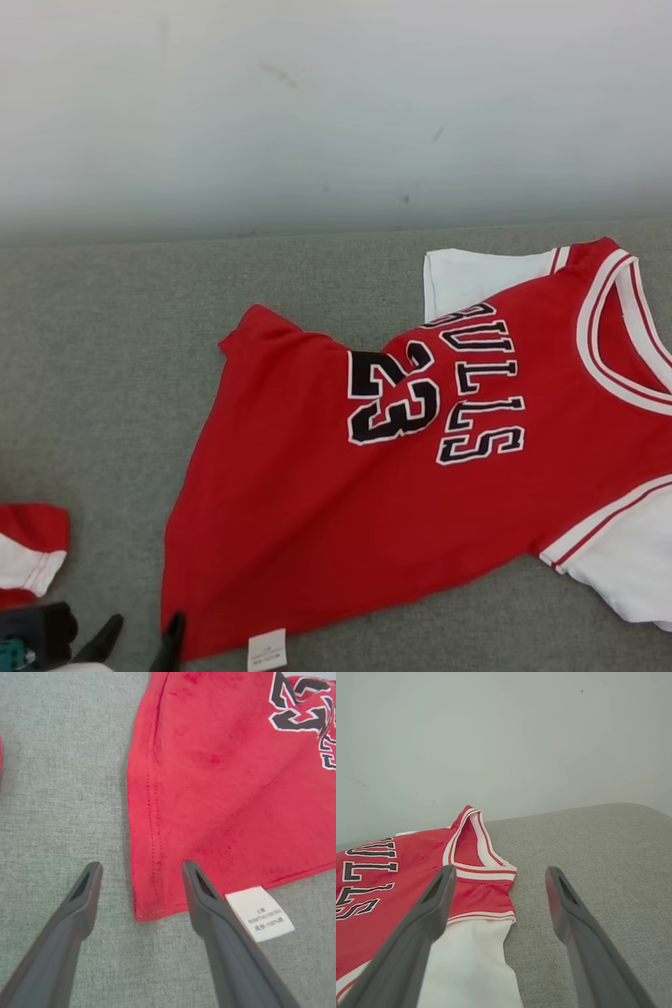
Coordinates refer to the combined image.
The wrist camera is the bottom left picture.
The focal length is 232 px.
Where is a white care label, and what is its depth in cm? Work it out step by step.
Location: (259, 913)
Edge pixels: (245, 890), (276, 937)
Size in the image = √((276 − 245)² + (937 − 890)²) = 56 px
True size ≈ 2.9 cm
Distance = focal length × true size / size in the image = 232 × 2.9 / 56 = 12.0 cm
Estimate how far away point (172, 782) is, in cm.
14.1
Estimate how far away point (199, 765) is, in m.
0.155
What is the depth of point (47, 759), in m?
0.140
